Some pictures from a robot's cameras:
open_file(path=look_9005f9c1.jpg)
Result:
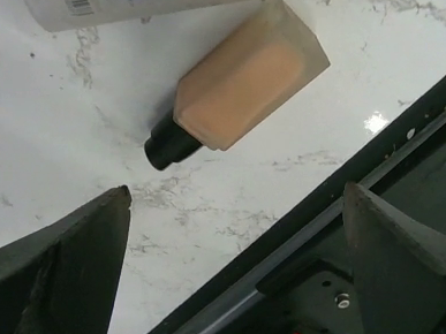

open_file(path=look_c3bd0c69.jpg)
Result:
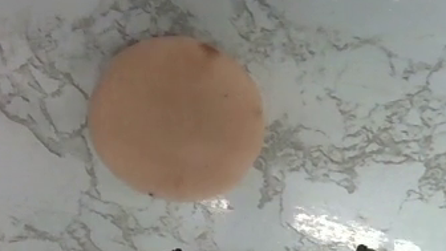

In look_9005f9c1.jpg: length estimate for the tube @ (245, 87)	10 cm
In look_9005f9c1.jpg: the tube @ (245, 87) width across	4 cm
